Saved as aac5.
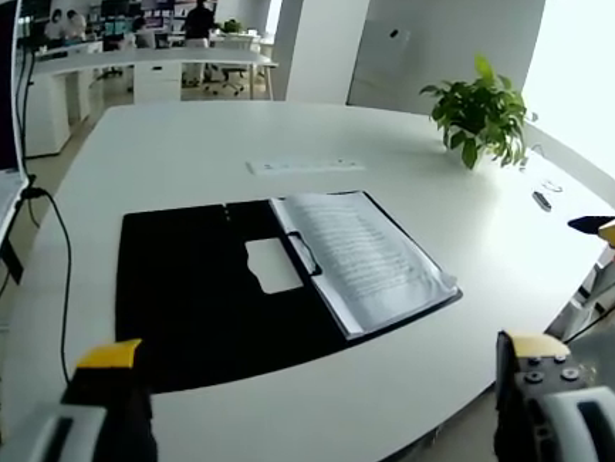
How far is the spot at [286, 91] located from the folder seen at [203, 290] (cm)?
283.3

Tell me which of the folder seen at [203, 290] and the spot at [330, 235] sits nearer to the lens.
folder seen at [203, 290]

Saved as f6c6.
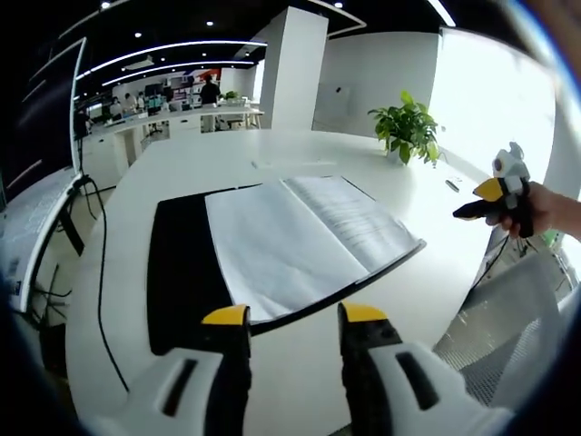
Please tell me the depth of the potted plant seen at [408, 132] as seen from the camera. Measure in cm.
69.6

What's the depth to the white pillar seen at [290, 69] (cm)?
219.9

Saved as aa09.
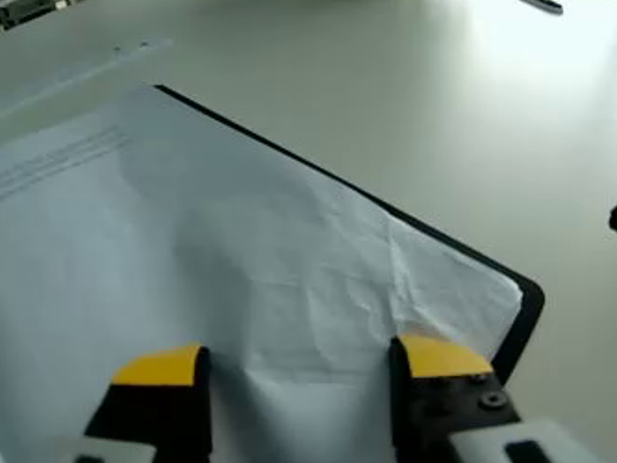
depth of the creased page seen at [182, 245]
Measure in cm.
16.2

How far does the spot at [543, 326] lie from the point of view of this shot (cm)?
13.8

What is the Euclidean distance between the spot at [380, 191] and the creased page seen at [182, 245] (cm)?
10.2

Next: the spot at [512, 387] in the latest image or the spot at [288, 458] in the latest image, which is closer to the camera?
spot at [288, 458] in the latest image

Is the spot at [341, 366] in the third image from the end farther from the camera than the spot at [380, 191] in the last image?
Yes.

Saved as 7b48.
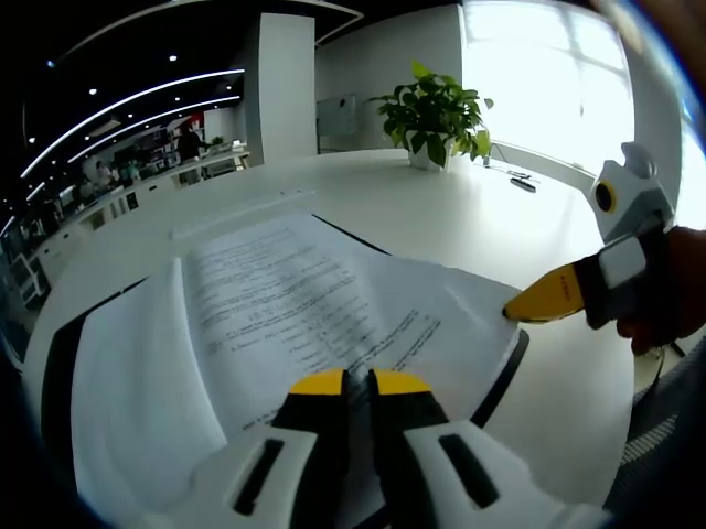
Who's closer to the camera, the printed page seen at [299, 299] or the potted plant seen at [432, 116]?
printed page

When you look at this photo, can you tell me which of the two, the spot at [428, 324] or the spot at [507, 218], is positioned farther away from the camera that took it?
spot at [507, 218]

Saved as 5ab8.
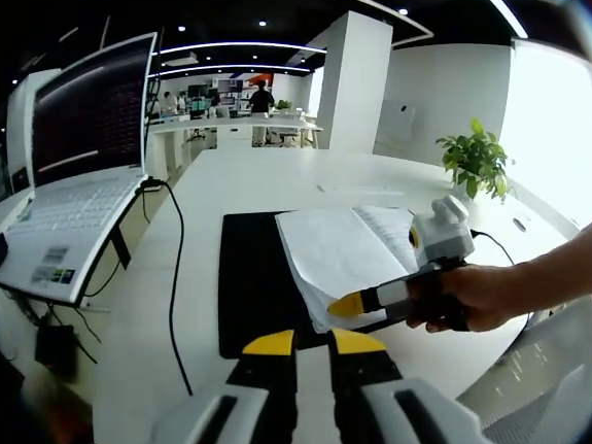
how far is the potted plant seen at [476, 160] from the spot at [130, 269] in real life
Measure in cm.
116.9

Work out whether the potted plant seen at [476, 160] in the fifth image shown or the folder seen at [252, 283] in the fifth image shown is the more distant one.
potted plant

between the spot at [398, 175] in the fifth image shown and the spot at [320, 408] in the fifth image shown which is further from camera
spot at [398, 175] in the fifth image shown

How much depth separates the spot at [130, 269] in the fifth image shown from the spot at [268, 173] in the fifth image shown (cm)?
42.9

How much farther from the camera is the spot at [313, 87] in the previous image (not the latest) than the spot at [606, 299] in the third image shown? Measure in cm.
210.5

